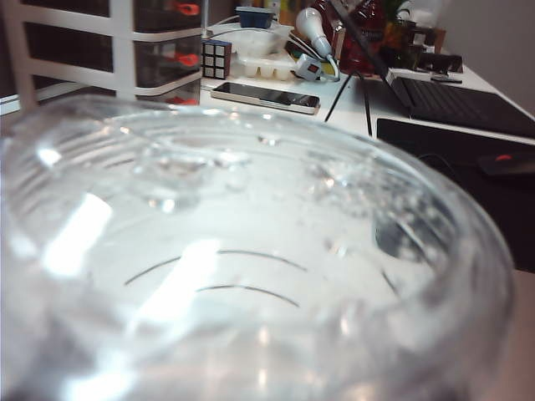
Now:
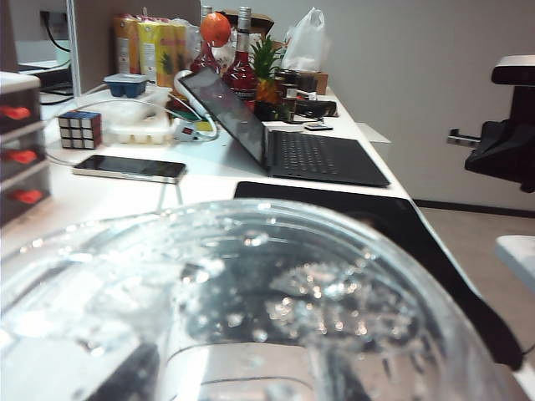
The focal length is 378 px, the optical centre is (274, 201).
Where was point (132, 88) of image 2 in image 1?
[261, 19]
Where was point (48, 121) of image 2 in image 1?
hidden
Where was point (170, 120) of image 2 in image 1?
[293, 58]
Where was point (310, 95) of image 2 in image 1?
[429, 49]
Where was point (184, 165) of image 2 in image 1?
[318, 99]
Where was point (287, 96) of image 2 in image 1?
[414, 42]
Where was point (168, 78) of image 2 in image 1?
[290, 16]
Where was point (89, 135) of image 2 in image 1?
[221, 64]
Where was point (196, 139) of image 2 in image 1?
[318, 79]
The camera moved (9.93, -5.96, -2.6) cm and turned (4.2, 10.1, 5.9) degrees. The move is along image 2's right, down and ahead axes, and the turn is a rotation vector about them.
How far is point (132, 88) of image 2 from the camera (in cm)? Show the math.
In image 1: (261, 19)
Lens distortion: small
Corrected for the turn = (261, 19) rotated by (-4.2, -10.1, -5.9) degrees = (177, 54)
Disparity in x = 177 - 132 = 45 px
Pixels from centre = 177 - 274 = -97 px
Depth = (focal length × move right - pixels from centre × move ahead) / disparity = (378 × 9.93 - (-97) × (-2.6)) / 45 = (3753.54 - 252.2) / 45 = 3501.34 / 45 = 77.8 cm
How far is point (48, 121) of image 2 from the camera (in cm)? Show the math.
In image 1: hidden, so can't triangulate
Estimated depth ≈ 82.6 cm
